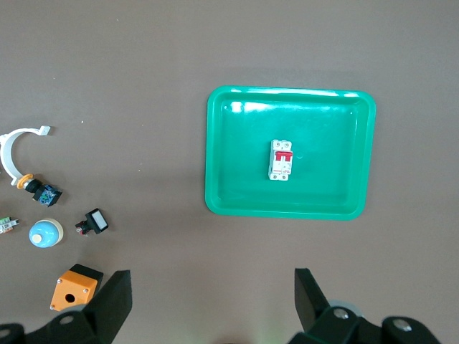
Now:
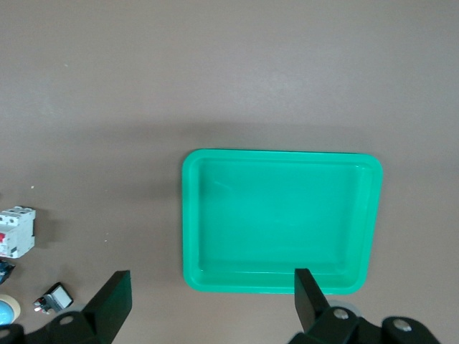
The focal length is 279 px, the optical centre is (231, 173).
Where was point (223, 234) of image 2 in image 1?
[240, 165]
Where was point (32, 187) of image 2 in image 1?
[82, 122]
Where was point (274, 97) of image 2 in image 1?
[284, 45]
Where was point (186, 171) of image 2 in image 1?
[210, 105]
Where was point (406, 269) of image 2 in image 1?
[401, 201]
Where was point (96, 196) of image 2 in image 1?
[134, 130]
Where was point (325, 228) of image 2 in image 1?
[328, 161]
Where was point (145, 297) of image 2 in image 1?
[170, 224]
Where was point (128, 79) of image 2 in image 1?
[166, 31]
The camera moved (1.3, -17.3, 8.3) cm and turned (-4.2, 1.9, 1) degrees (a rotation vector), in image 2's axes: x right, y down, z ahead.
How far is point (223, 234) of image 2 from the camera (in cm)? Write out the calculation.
In image 1: (240, 165)
Lens distortion: small
Corrected for the turn = (240, 165) rotated by (4.2, -1.9, -1) degrees = (230, 144)
Shift in y = 144 − 234 = -90 px
Pixels from centre = 144 − 173 = -29 px
Depth = (focal length × move down − pixels from centre × move ahead) ÷ shift = (279 × (-17.3) − (-29) × 8.3) ÷ (-90) = (-4826.7 − (-240.7)) ÷ (-90) = -4586 ÷ (-90) = 51.0 cm
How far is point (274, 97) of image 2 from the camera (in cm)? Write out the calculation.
In image 1: (284, 45)
Lens distortion: small
Corrected for the turn = (284, 45) rotated by (4.2, -1.9, -1) degrees = (274, 19)
Shift in y = 19 − 97 = -78 px
Pixels from centre = 19 − 173 = -154 px
Depth = (focal length × move down − pixels from centre × move ahead) ÷ shift = (279 × (-17.3) − (-154) × 8.3) ÷ (-78) = (-4826.7 − (-1278.2)) ÷ (-78) = -3548.5 ÷ (-78) = 45.5 cm
